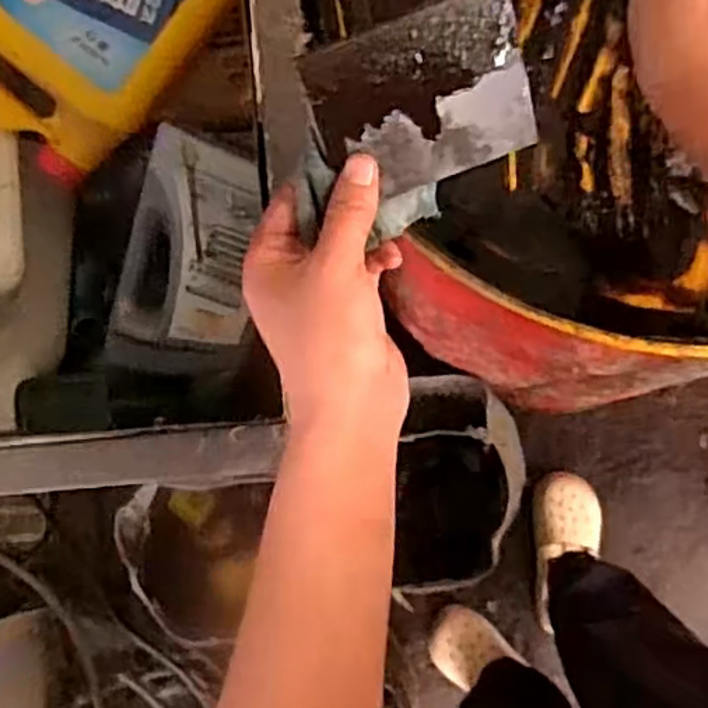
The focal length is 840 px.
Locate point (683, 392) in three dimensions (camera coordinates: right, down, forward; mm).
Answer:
(518, 63, 1333)

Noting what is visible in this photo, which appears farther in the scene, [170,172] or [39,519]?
[39,519]

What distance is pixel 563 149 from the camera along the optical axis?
582 mm

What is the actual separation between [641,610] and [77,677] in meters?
0.95

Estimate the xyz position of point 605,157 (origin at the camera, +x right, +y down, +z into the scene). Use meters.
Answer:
(0.169, -0.132, 0.578)

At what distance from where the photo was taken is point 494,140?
398 millimetres

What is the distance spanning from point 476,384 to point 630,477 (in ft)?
1.34

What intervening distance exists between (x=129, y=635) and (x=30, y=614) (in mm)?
176

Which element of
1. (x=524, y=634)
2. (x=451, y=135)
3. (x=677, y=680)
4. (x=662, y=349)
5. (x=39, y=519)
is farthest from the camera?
(x=39, y=519)

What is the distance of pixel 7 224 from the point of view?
0.69 metres

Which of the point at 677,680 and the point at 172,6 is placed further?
the point at 677,680

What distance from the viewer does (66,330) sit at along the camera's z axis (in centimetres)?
81.9

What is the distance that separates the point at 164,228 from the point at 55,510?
893mm

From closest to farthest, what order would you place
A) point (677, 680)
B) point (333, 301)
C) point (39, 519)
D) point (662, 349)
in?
point (333, 301)
point (662, 349)
point (677, 680)
point (39, 519)

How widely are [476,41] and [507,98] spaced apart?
3.0cm

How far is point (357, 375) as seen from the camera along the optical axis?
0.36 m

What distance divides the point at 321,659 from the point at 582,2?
0.47 meters

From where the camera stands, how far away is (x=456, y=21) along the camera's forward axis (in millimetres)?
369

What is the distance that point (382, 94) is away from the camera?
1.236 ft

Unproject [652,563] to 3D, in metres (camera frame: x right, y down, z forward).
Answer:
(0.491, 0.346, 1.379)

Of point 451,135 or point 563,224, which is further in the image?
point 563,224

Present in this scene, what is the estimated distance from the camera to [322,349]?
1.157 feet

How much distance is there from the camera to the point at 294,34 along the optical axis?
0.47 meters
